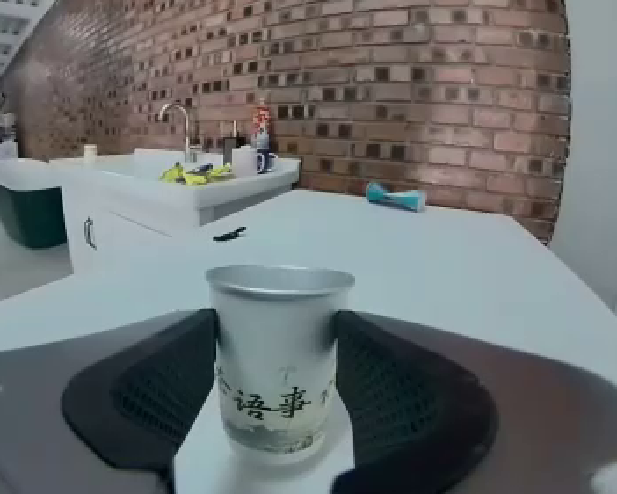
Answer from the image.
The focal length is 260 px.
### Does the spot at (304,174) appear deeper in the image than the spot at (273,317)?
Yep

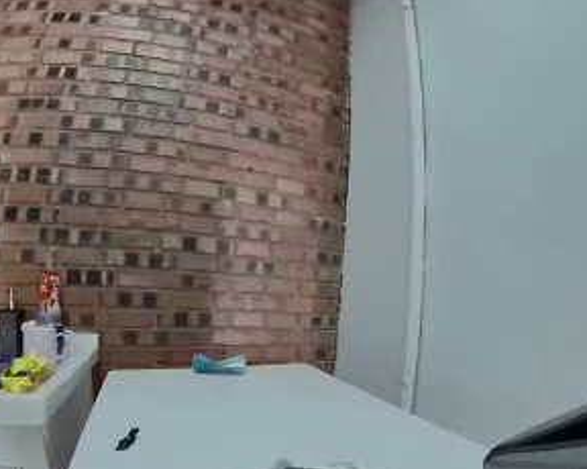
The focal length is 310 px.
### Does the spot at (469,288) appear deeper in the image than the spot at (557,296)?
Yep

